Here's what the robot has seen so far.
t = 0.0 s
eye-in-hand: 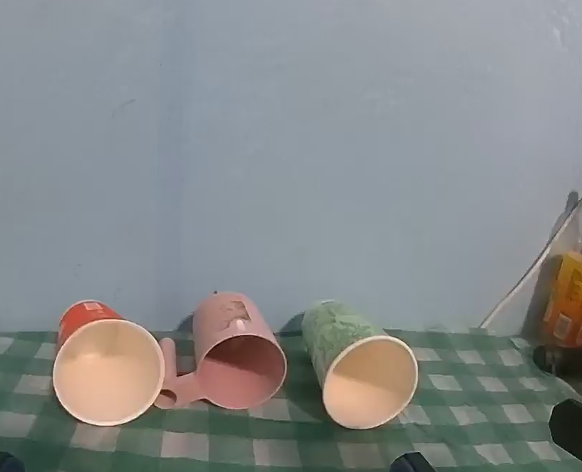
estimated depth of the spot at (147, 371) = 324 mm
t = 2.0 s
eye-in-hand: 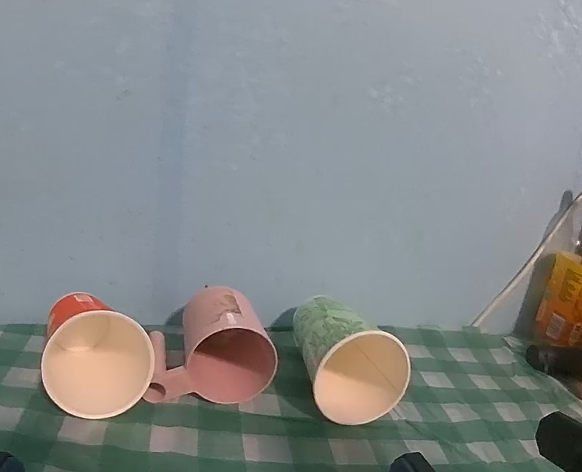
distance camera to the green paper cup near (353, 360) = 383 mm
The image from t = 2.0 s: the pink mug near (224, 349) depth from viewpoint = 385 mm
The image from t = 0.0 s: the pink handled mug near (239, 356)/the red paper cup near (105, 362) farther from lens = the pink handled mug
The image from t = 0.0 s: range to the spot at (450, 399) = 416 mm
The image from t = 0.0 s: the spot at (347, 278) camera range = 501 mm
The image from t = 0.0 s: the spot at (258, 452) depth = 300 mm
